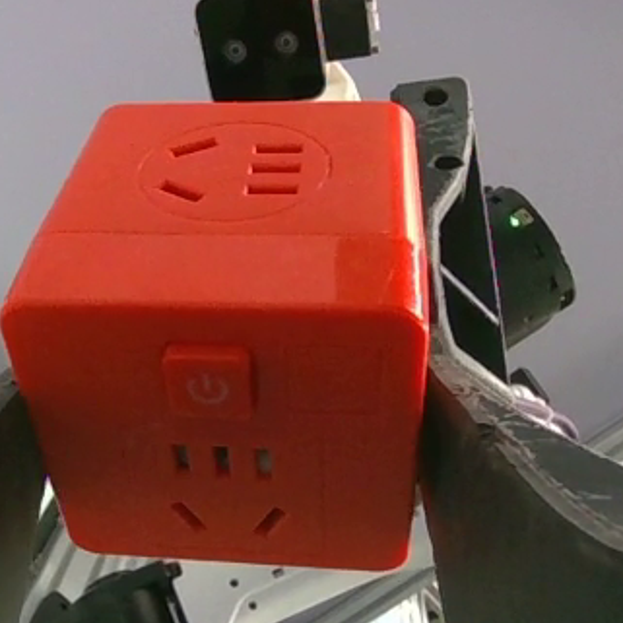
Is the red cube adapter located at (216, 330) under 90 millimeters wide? Yes.
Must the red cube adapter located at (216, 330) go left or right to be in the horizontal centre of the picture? Right.
